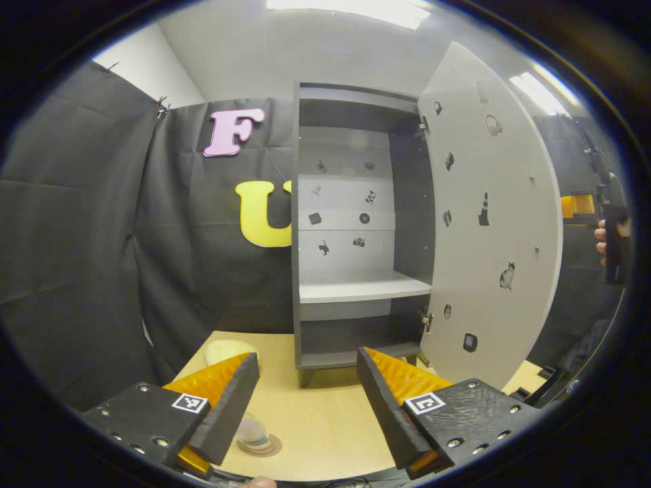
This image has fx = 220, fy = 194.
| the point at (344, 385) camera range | 522 mm |
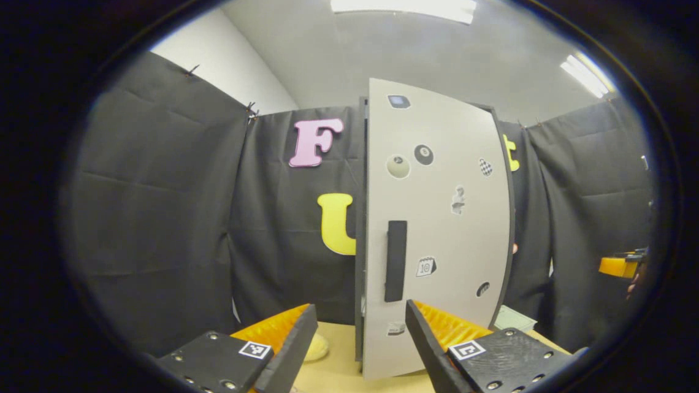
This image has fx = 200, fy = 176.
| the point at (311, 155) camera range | 1000 mm |
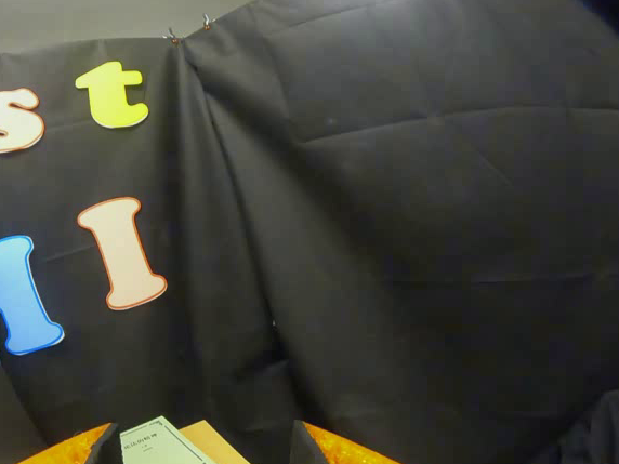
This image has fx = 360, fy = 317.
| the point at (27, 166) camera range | 617 mm |
